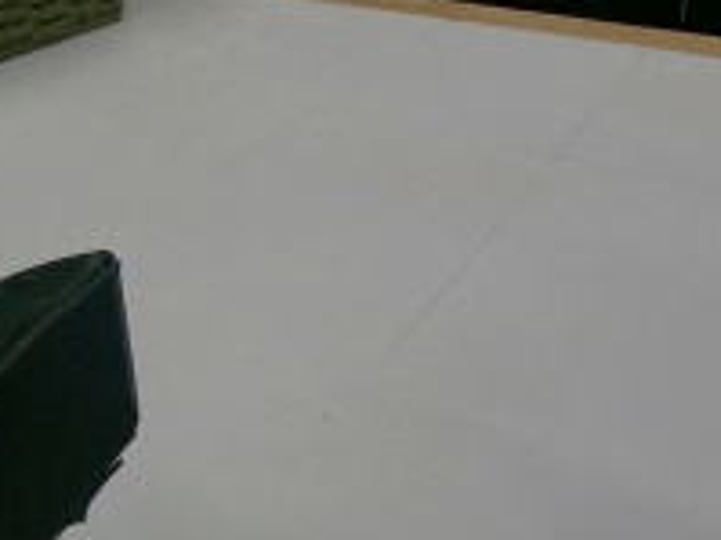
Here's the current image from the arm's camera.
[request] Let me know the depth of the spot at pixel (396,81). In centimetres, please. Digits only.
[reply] 39.5
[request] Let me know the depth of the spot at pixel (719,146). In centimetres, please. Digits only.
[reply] 31.5
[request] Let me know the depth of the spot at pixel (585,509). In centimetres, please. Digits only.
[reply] 17.5
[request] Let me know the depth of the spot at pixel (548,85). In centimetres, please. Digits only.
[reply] 37.9
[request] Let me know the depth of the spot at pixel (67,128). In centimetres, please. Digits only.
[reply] 36.8
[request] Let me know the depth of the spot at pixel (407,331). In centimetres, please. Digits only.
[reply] 23.2
